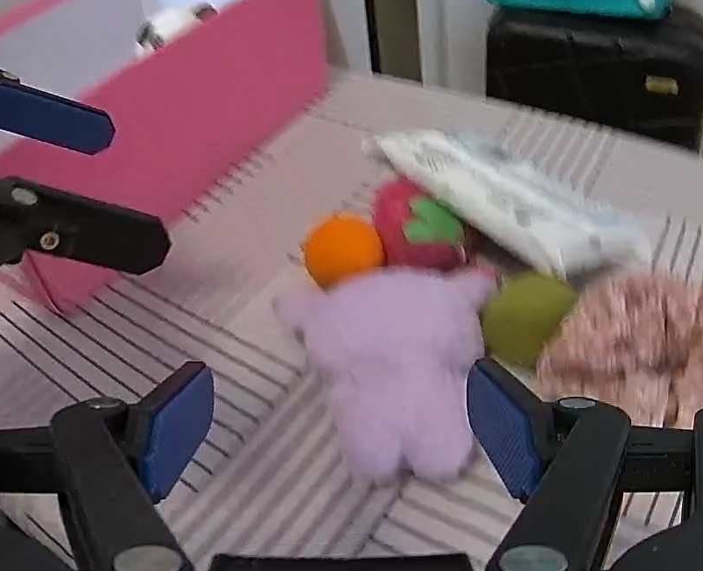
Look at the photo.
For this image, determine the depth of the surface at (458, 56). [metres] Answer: 1.176
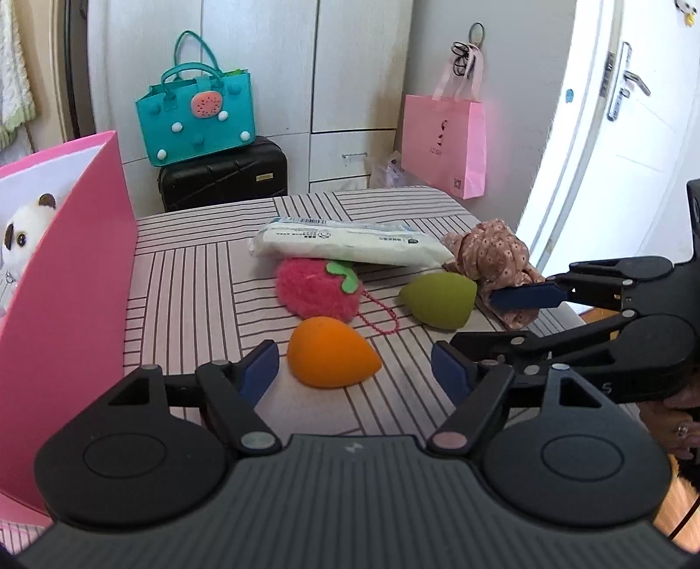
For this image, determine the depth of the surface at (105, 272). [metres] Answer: 0.166
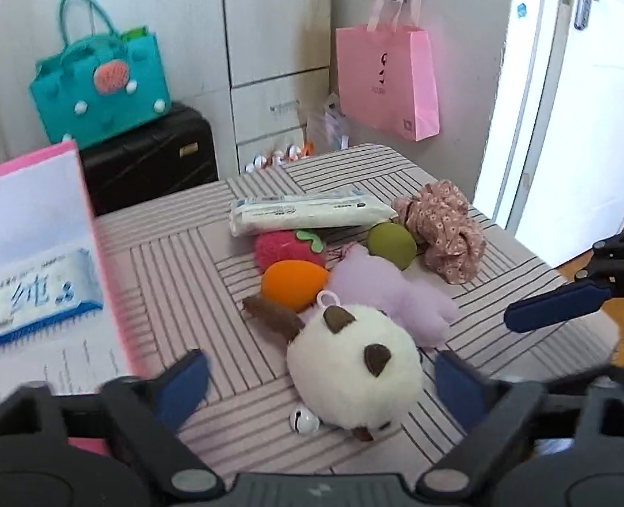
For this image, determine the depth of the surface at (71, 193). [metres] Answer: 0.351
